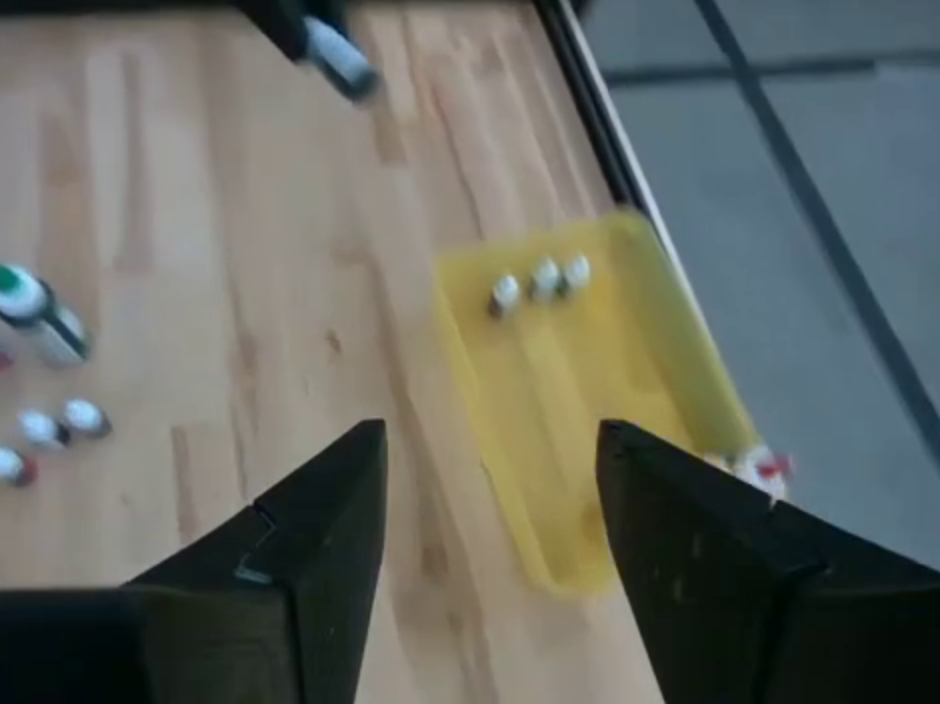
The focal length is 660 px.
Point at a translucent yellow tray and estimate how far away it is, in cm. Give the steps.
Location: (597, 357)
Edge pixels: (476, 439), (712, 346)
Span in the image = √((712 - 476)² + (439 - 346)²) = 254 px
Physical span ≈ 20.1 cm
Distance from the camera = focal length × physical span / span in the image = 660 × 20.1 / 254 = 52.2 cm
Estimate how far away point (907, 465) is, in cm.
151.7
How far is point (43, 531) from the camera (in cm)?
42.8
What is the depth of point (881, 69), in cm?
210.7
